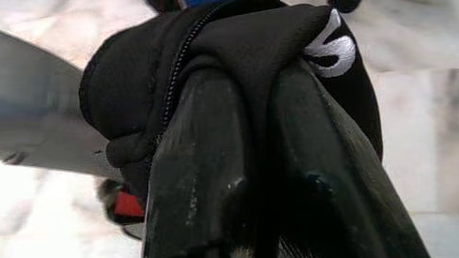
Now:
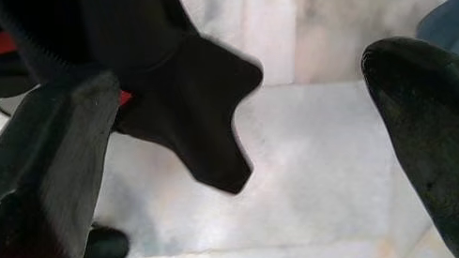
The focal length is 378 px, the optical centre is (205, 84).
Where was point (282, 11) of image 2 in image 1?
[418, 124]
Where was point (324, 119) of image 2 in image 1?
out of view
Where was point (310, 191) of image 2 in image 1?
out of view
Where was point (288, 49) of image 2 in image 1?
[429, 169]
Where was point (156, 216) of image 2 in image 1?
out of view
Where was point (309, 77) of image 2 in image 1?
out of view
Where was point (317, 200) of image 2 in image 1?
out of view
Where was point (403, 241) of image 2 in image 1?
out of view
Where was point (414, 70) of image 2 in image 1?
on the gripper
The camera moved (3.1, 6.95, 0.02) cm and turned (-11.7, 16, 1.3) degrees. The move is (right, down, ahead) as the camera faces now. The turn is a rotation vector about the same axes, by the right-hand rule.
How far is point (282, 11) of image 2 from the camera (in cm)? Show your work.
Match in image 1: (418, 124)
Lens distortion: small
With the camera's turn undone = (418, 124) rotated by (11.7, -16, -1.3) degrees = (295, 43)
Shift in y = 43 - 11 = 32 px
Pixels from centre = 43 - 84 = -41 px
Depth = (focal length · move down - pixels from centre · move ahead) / shift = (378 · 6.95 - (-41) · 0.02) / 32 = (2627.1 - (-0.82)) / 32 = 2627.92 / 32 = 82.1 cm
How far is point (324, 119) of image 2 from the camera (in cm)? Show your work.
Match in image 1: out of view, so can't triangulate
Estimated depth ≈ 74.7 cm
